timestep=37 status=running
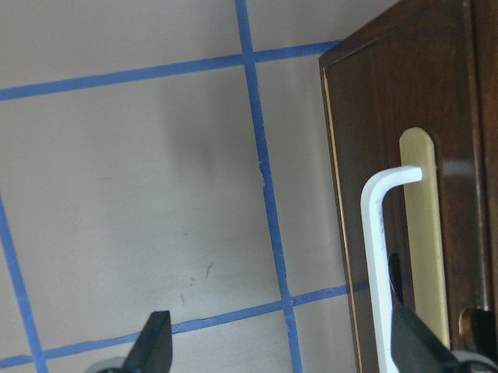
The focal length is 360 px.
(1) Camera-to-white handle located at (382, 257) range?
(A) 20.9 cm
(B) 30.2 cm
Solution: (A)
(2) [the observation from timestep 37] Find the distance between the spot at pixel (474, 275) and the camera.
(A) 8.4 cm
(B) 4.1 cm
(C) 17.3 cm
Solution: (C)
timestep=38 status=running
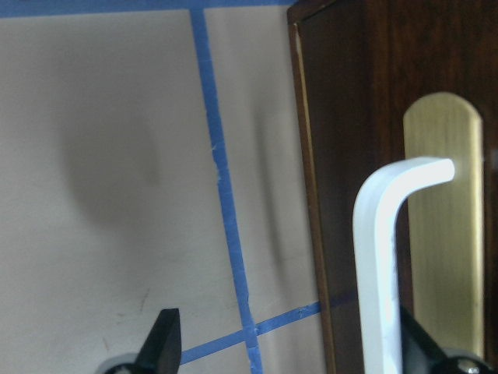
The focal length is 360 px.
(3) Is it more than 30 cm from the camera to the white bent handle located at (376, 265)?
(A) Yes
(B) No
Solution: (B)
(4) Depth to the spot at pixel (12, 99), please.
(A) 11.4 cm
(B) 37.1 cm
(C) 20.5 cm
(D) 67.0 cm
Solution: (C)
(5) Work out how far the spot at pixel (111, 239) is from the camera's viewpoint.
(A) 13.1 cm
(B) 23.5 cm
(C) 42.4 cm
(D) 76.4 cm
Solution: (B)
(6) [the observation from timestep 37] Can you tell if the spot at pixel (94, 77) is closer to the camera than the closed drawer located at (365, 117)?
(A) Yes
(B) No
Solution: (B)
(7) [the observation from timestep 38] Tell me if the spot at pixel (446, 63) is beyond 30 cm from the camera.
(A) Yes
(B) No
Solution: (B)
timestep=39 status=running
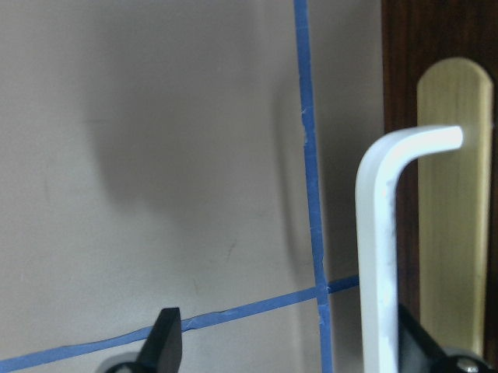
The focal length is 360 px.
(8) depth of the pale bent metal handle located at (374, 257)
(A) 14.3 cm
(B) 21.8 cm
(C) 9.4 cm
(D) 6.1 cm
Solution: (A)
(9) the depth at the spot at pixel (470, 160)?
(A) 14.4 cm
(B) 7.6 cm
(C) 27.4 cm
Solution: (A)
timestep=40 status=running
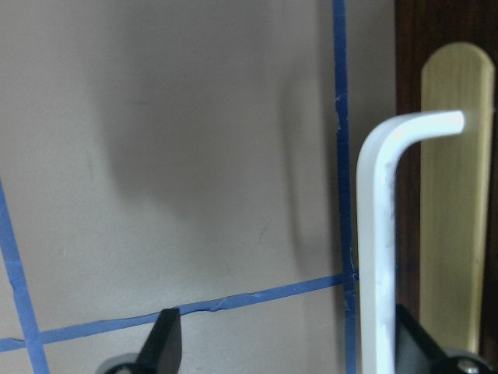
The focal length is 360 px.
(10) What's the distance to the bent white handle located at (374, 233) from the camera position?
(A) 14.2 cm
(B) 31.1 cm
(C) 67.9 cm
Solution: (A)
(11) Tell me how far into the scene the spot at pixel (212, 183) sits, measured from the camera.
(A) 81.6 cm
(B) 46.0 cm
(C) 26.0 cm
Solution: (C)
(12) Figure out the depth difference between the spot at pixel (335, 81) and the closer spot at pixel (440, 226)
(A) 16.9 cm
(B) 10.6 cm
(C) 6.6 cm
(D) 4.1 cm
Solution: (B)
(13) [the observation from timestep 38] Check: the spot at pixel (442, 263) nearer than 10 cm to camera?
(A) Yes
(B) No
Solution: (B)
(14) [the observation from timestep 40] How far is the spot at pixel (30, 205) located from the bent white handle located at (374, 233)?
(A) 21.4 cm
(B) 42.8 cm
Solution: (A)
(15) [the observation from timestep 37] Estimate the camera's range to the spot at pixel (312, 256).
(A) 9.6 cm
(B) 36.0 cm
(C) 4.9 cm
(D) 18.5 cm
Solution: (B)
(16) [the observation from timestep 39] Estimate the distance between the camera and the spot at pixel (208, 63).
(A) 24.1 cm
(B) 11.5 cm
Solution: (A)
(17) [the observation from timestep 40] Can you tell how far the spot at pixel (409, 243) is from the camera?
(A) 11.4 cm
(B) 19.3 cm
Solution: (B)
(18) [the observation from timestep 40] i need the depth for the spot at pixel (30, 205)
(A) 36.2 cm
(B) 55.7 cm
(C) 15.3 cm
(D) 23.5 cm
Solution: (D)
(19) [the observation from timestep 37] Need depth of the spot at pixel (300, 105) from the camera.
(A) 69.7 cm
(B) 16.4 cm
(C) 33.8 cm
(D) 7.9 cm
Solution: (C)
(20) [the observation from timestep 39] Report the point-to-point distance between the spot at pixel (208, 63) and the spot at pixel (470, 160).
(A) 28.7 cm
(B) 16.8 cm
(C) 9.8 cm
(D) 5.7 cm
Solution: (B)
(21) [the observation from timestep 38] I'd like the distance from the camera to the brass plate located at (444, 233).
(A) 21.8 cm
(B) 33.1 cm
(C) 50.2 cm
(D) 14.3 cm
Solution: (D)
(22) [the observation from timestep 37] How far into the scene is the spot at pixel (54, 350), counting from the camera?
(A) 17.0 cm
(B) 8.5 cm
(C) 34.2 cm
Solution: (C)
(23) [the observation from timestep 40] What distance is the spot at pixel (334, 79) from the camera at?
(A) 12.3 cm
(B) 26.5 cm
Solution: (B)
